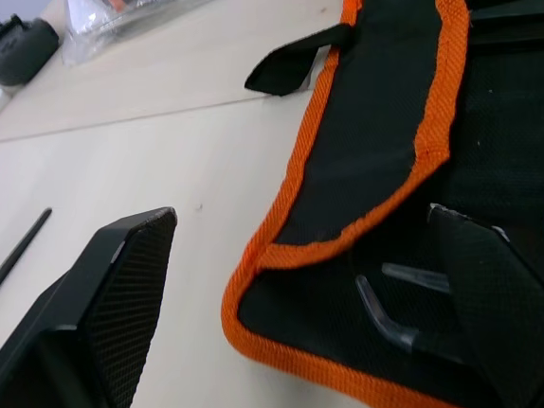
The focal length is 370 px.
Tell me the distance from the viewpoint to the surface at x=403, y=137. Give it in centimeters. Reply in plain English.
Close to 12.7 centimeters.
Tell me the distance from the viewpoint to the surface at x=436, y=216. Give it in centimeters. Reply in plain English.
Close to 10.2 centimeters.
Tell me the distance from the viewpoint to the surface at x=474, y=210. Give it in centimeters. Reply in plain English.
Close to 10.5 centimeters.
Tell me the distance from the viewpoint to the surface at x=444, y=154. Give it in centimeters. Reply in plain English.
Close to 11.4 centimeters.
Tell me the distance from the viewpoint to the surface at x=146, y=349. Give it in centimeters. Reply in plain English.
Close to 7.9 centimeters.
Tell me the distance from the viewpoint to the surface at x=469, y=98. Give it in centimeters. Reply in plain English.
Close to 12.8 centimeters.
